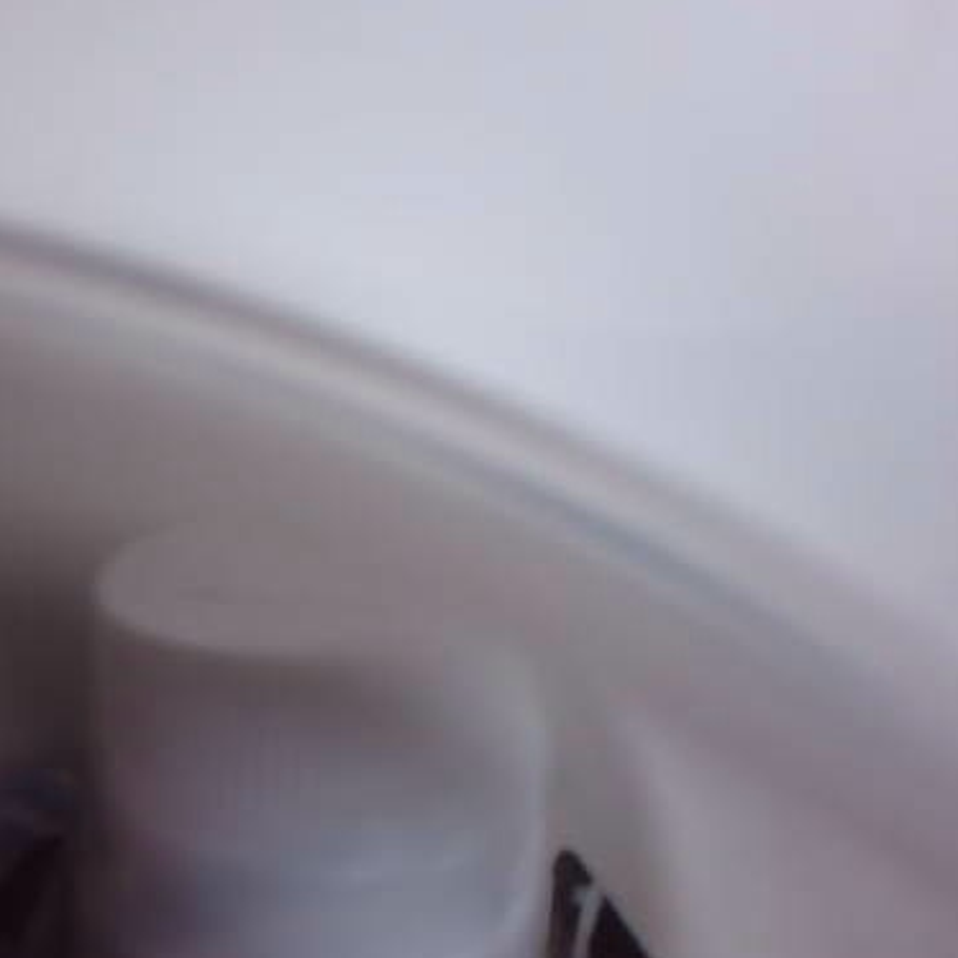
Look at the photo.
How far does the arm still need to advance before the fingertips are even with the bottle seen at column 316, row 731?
0.011 m

